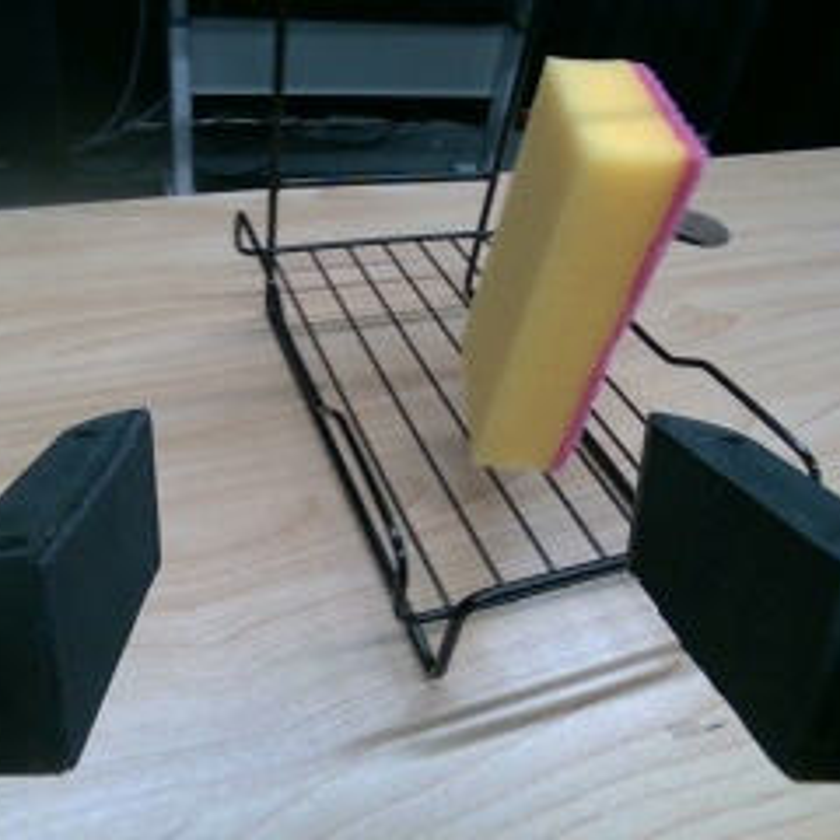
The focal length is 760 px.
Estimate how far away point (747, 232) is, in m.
0.465
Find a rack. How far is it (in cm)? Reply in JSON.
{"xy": [488, 537], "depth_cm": 27.2}
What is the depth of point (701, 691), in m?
0.236
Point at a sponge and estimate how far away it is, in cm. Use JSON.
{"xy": [614, 155], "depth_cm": 17.9}
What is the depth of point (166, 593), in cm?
24.3
